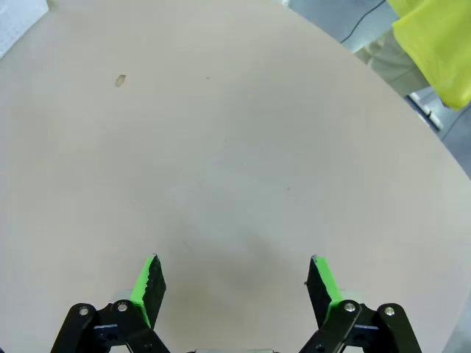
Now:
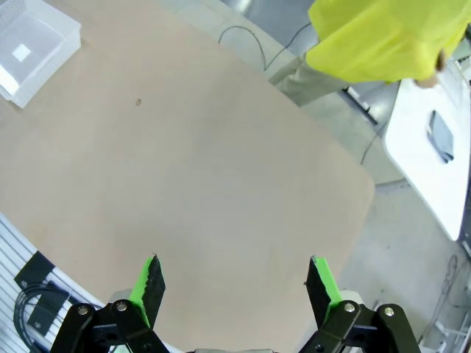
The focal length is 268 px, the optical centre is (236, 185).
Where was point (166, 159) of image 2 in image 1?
[168, 186]
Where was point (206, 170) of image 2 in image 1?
[248, 210]
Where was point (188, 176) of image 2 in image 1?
[211, 222]
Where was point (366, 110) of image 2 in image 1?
[428, 115]
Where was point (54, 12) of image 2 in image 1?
out of view
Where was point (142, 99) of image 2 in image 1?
[130, 76]
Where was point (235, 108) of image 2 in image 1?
[300, 90]
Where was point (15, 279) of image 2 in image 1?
out of view
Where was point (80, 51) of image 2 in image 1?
[47, 15]
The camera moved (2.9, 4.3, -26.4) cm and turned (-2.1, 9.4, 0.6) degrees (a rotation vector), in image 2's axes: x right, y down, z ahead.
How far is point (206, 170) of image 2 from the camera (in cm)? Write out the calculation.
Match in image 1: (248, 210)
Lens distortion: small
Corrected for the turn = (248, 210) rotated by (2.1, -9.4, -0.6) degrees = (204, 200)
Shift in y = 200 - 170 = 30 px
Pixels from centre = 200 - 185 = 15 px
Depth = (focal length * move down - pixels from centre * move ahead) / shift = (268 * 4.3 - 15 * (-26.4)) / 30 = (1152.4 - (-396)) / 30 = 1548.4 / 30 = 51.6 cm
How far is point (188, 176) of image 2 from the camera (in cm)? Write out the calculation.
Match in image 1: (211, 222)
Lens distortion: small
Corrected for the turn = (211, 222) rotated by (2.1, -9.4, -0.6) degrees = (166, 213)
Shift in y = 213 - 176 = 37 px
Pixels from centre = 213 - 185 = 28 px
Depth = (focal length * move down - pixels from centre * move ahead) / shift = (268 * 4.3 - 28 * (-26.4)) / 37 = (1152.4 - (-739.2)) / 37 = 1891.6 / 37 = 51.1 cm
